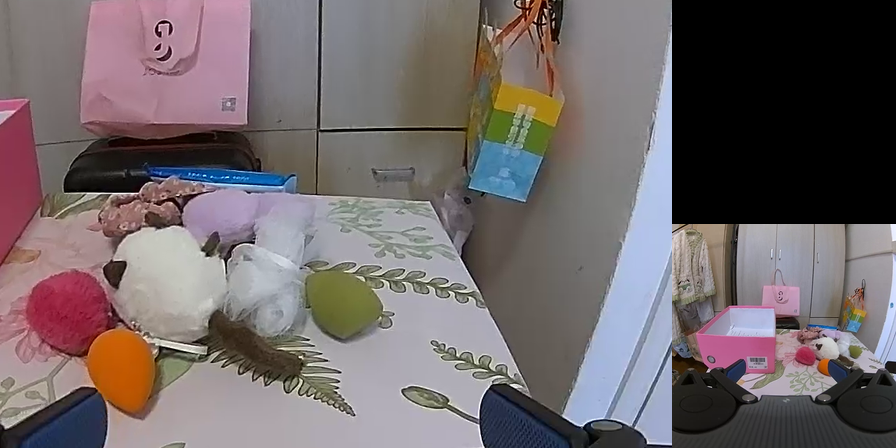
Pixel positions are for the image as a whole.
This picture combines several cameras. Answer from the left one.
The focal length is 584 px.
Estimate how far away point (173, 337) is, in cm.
35.6
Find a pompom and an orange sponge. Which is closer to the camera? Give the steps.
Pompom: pixel (70, 311), depth ≈ 35.3 cm
Orange sponge: pixel (121, 369), depth ≈ 31.6 cm
Comparison: 31.6 < 35.3
Closer to the camera: orange sponge
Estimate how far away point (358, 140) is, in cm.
124.6
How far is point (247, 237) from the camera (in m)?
0.427
